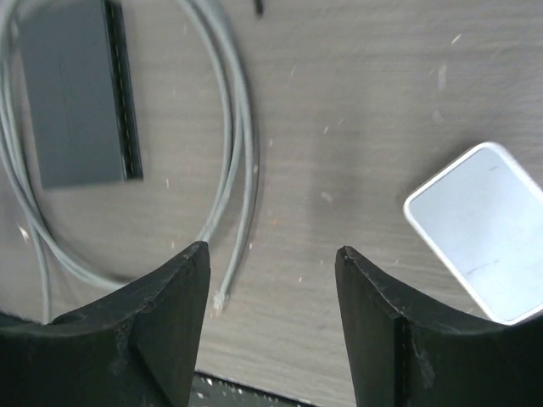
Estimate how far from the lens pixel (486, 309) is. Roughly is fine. 9 in.
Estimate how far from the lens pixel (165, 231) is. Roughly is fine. 13 in.
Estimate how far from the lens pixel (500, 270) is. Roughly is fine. 9 in.
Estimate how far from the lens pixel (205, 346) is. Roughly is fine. 13 in.
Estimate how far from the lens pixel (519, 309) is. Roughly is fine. 9 in.
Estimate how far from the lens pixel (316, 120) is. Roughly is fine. 11 in.
